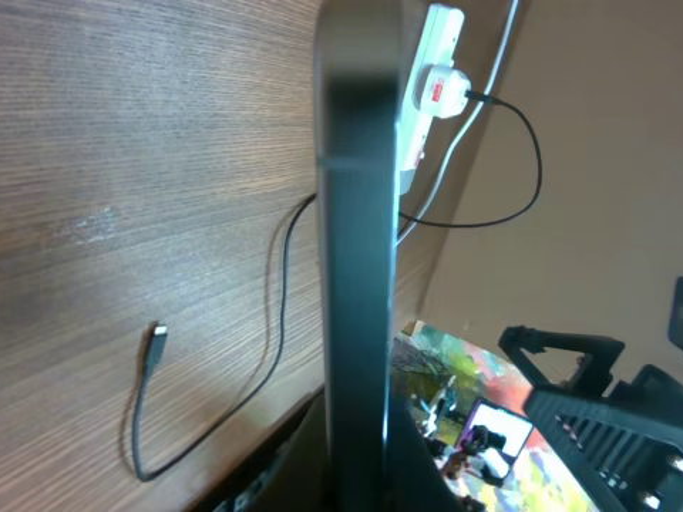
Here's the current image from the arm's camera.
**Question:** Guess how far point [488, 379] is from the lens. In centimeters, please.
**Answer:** It's 253.2 centimeters away.

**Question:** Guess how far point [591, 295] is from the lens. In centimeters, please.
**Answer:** I'd estimate 84.0 centimeters.

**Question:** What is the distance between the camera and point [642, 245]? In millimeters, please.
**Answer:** Estimated at 777 millimeters.

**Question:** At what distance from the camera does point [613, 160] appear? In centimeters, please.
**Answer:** Estimated at 76.7 centimeters.

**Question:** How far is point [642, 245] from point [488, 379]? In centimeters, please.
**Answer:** Roughly 191.4 centimeters.

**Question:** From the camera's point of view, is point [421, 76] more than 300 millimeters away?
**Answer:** yep

